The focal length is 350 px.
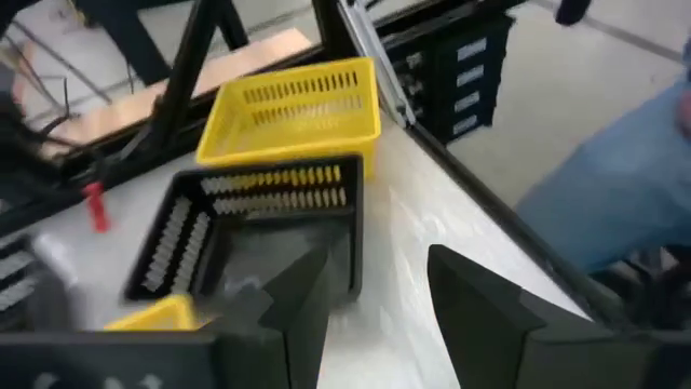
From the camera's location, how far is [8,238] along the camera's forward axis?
0.35 metres

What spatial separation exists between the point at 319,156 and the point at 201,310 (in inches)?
5.86

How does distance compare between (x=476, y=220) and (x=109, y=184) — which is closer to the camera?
(x=476, y=220)

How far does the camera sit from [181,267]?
276mm

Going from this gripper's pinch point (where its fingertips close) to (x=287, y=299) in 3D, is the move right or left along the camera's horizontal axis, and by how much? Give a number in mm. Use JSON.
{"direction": "left", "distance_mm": 22}

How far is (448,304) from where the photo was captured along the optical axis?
8.8 centimetres

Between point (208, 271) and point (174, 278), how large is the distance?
0.090ft

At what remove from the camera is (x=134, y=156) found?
36.7 centimetres

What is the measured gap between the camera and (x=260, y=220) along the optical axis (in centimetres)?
31.1

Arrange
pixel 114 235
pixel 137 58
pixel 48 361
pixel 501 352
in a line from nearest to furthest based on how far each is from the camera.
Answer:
pixel 48 361 → pixel 501 352 → pixel 114 235 → pixel 137 58

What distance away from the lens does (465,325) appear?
7.9 cm

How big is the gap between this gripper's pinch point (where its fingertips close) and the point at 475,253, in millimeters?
171

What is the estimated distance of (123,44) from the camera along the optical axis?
70.3cm

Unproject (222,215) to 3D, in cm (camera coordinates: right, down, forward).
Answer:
(-11.5, 1.6, 32.1)

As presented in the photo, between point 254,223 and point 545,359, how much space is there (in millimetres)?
283

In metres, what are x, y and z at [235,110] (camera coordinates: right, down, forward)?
(-0.114, -0.088, 0.352)

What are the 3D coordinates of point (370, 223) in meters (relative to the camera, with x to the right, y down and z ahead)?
(0.018, 0.021, 0.291)

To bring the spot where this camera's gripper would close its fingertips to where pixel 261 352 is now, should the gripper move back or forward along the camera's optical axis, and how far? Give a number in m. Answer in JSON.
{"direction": "back", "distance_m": 0.062}

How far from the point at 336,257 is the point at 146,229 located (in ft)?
0.63

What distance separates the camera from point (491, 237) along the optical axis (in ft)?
0.86

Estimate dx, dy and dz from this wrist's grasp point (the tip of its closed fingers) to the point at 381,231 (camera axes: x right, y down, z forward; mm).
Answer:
(17, 8, 175)

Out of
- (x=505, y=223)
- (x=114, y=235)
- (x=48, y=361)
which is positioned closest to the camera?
(x=48, y=361)

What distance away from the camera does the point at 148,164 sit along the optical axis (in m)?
0.38

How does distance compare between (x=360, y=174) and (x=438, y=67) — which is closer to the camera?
(x=360, y=174)

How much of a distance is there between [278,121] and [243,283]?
18.3 centimetres

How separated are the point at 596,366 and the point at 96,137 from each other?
520 mm

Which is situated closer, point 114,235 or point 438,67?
point 114,235
